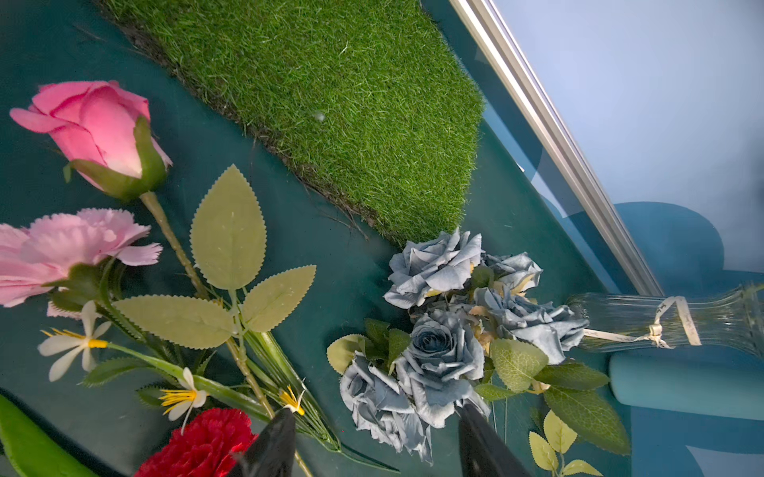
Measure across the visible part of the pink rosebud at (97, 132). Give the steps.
True span: about 4.8 cm
Edges: (70, 165), (131, 92)
Span in pixels = sqrt((131 - 70)^2 + (165 - 92)^2) = 95 px
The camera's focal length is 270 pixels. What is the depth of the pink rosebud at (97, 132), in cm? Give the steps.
Depth = focal length * true span / span in pixels = 270 * 4.8 / 95 = 13.6 cm
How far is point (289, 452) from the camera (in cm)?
6.8
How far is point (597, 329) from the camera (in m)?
0.441
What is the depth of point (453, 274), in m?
0.216
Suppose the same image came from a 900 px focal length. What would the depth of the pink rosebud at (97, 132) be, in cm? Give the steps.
Depth = focal length * true span / span in pixels = 900 * 4.8 / 95 = 45.5 cm
